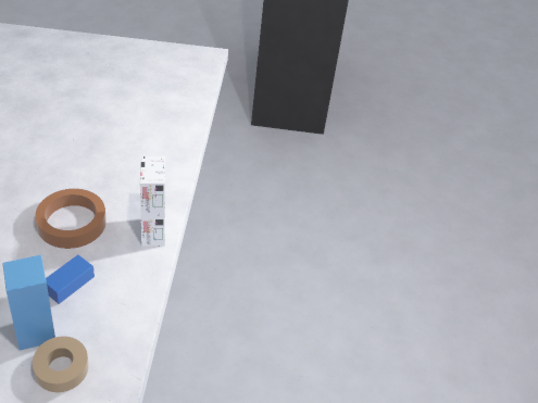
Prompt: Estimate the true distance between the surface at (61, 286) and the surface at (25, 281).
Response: 5 in

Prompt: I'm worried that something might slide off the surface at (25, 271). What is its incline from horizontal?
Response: 0°

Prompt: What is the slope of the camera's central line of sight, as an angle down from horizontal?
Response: 43°

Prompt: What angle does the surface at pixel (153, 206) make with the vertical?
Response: 0°

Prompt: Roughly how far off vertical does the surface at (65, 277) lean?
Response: 89°

